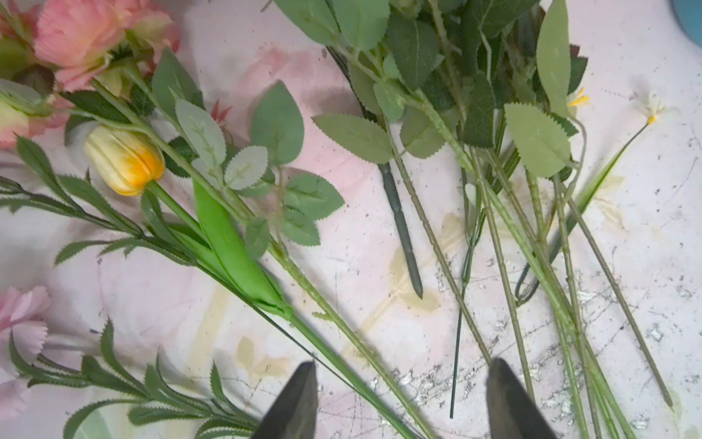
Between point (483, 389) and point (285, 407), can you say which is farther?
point (483, 389)

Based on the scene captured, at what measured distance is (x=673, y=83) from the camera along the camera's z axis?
270mm

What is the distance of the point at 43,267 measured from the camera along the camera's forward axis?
28.1 centimetres

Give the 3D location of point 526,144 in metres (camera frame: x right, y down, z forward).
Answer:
(0.094, -0.038, 0.195)

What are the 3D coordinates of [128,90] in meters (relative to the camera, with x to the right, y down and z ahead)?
(-0.128, -0.073, 0.241)

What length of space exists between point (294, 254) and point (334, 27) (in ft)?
0.474

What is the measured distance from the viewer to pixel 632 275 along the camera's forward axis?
0.280 meters

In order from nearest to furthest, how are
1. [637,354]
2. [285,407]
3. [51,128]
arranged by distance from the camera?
1. [285,407]
2. [51,128]
3. [637,354]

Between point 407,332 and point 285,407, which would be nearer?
point 285,407

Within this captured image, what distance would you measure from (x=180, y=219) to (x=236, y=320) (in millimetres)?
72

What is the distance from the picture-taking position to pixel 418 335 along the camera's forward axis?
0.283 meters

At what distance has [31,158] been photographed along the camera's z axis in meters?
0.249

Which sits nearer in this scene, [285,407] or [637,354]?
[285,407]

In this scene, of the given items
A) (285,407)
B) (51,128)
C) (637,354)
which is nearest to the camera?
(285,407)

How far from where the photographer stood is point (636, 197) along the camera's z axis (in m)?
0.276

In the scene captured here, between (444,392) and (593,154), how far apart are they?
198 mm

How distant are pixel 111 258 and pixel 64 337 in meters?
0.052

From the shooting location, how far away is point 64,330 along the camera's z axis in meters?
0.284

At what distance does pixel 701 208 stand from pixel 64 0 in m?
0.443

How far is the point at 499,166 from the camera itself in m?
0.260

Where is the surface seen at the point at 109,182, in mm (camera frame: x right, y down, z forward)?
(-139, -23, 249)

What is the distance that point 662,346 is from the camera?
28.3cm

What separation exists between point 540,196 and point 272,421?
0.238m
